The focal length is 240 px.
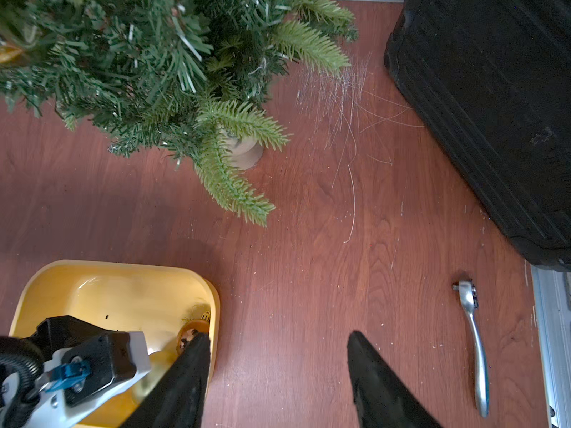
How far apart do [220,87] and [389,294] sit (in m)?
0.318

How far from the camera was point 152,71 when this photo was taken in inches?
5.30

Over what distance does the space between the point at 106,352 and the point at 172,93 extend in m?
0.165

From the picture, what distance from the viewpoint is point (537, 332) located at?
12.88 inches

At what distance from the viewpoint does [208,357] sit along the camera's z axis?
9.6 cm

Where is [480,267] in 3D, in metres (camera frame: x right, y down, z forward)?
(0.272, 0.070, 0.343)

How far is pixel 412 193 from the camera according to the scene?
36.6 cm

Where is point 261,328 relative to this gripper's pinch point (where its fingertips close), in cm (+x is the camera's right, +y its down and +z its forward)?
(-3.3, 10.0, 24.1)

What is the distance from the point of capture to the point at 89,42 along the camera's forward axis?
0.123 m

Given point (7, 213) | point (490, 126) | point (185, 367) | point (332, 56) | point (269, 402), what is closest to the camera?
point (185, 367)

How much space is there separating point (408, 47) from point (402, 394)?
0.384 m

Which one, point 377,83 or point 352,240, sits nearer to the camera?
point 352,240

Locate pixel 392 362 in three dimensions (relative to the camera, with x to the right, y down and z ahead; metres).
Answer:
(0.141, 0.184, 0.325)

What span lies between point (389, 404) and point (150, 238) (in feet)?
1.249

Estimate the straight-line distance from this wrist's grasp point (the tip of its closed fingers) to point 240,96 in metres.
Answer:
0.154

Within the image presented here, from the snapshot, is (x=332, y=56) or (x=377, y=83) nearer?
(x=332, y=56)

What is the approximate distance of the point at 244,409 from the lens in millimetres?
318

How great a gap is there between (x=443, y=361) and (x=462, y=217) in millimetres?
186

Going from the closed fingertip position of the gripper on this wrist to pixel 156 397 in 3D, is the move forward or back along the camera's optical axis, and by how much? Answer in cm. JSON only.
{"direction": "back", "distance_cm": 3.1}

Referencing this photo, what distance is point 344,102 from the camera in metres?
0.401

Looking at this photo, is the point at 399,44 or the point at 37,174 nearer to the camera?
the point at 399,44

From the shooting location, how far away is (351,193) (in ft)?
1.213

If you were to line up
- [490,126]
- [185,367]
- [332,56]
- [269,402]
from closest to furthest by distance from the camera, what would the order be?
[185,367], [332,56], [490,126], [269,402]

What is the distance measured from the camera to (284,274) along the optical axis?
0.350 meters

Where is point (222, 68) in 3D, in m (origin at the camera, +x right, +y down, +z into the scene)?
(-0.044, -0.096, 0.168)

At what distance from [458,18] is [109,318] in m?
0.550

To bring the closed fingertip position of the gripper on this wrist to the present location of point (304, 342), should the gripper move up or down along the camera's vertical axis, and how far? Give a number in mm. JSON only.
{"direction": "down", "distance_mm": 115}
